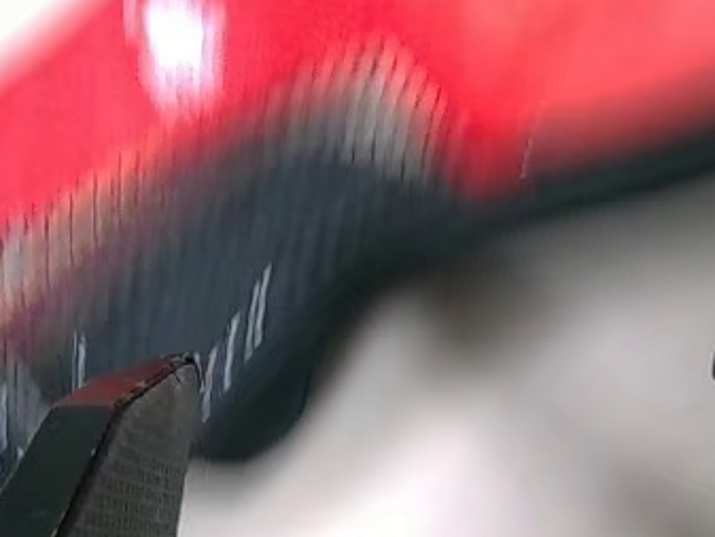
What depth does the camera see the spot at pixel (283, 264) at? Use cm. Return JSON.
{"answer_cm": 15.7}
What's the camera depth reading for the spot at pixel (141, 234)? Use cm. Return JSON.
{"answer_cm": 17.2}
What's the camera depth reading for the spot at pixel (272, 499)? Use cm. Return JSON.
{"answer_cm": 16.1}
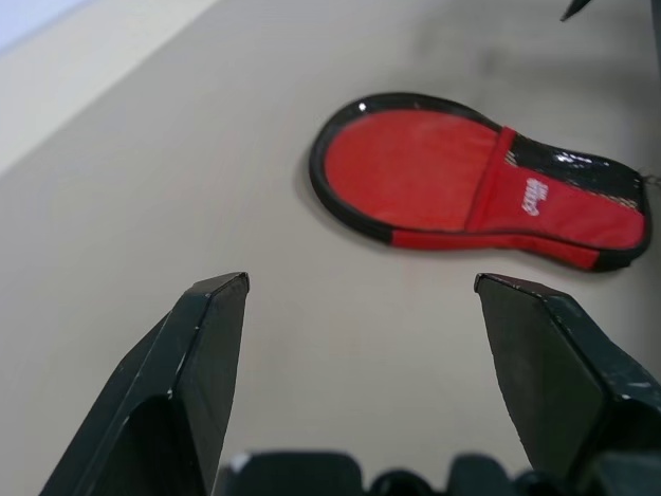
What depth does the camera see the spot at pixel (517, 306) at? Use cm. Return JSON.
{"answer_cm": 8.5}
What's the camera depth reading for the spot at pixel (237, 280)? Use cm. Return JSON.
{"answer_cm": 9.5}
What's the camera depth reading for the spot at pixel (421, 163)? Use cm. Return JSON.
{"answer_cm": 38.0}
